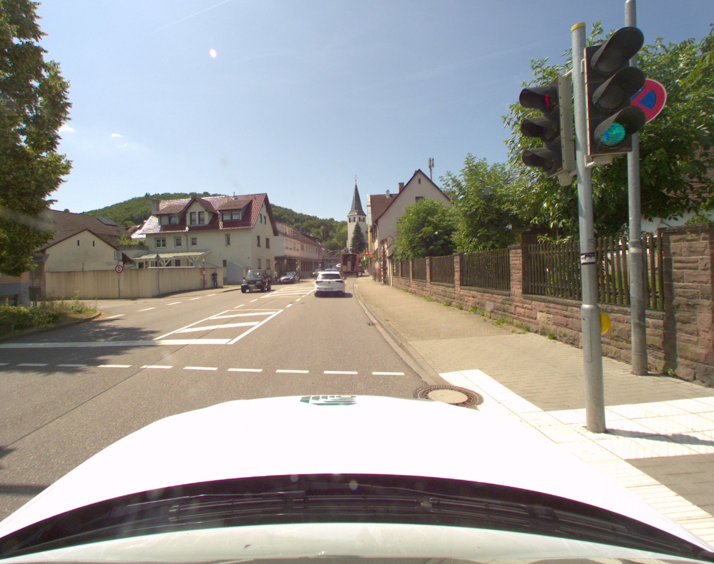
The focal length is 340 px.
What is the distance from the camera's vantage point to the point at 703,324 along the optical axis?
4.21 metres

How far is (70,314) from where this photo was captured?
11.3m

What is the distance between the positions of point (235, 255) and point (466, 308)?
35125 millimetres

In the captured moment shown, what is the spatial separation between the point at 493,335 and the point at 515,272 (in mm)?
1706

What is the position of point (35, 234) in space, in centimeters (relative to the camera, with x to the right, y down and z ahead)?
(-911, -131, 880)

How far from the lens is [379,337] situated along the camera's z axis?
7842mm

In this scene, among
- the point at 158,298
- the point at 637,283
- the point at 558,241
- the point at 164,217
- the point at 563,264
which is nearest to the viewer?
the point at 637,283

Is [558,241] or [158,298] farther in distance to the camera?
[158,298]

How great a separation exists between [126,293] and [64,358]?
66.7ft

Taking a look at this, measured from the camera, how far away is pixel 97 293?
75.2 ft

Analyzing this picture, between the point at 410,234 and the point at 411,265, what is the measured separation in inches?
70.3

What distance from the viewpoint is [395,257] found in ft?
80.8

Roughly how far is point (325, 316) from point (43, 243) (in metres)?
10.2

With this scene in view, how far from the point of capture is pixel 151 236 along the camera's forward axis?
4126cm

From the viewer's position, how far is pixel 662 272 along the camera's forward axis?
464cm

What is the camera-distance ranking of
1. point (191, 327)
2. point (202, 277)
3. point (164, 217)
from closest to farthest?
point (191, 327) → point (202, 277) → point (164, 217)

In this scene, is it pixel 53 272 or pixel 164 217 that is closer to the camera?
pixel 53 272

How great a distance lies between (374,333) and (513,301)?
3.22 metres

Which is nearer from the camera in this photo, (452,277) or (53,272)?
(452,277)

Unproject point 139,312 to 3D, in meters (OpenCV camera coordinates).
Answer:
(-8.99, 1.26, 13.41)

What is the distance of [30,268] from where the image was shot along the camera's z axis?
11739 mm

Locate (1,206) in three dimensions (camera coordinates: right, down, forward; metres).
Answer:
(-10.06, -2.10, 8.67)

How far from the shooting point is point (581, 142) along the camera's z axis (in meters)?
3.08
